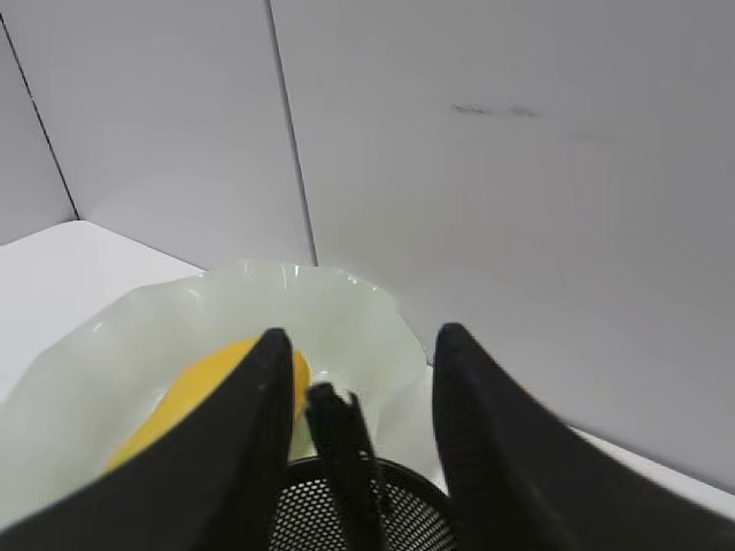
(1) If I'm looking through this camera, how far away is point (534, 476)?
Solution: The range from the camera to point (534, 476) is 6.9cm.
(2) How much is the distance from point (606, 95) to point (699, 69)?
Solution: Between point (606, 95) and point (699, 69), the distance is 3.3cm.
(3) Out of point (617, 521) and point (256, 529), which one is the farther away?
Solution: When point (617, 521) and point (256, 529) are compared by camera distance, the farther is point (256, 529).
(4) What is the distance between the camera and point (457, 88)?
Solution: The distance between the lens and point (457, 88) is 26.3cm.
